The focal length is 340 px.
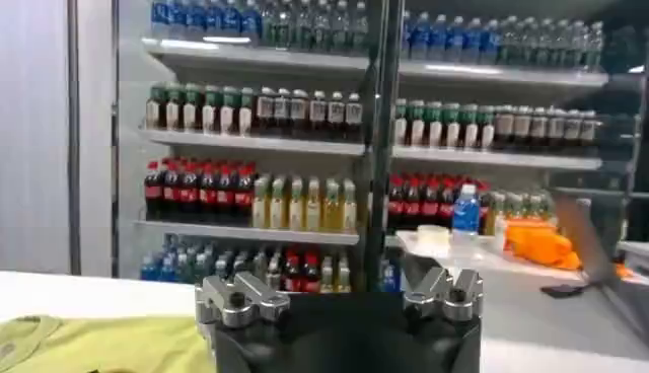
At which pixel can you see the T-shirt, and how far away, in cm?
(101, 345), 37.8 cm

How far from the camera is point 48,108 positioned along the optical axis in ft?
6.061

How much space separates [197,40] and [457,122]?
1.100 metres

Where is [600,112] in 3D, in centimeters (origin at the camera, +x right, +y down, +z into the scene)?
(115.1, -34.2, 140.3)

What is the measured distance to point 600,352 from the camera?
490 millimetres

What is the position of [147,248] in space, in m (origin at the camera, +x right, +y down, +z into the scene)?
(-0.841, 0.259, 1.552)

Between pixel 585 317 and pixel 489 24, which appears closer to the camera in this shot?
pixel 585 317

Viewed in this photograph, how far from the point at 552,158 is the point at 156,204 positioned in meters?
1.602

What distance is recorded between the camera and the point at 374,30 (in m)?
1.250

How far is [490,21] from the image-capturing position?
1.361m

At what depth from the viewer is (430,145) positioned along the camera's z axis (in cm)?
136.7

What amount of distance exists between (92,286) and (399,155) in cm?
103.0

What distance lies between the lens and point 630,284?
77.9cm

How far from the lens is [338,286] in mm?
1360

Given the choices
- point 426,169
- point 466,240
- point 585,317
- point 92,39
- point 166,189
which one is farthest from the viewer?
point 92,39

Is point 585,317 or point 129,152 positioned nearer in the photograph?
point 585,317

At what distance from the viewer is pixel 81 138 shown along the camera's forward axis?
1.861m

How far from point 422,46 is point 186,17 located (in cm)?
94.4
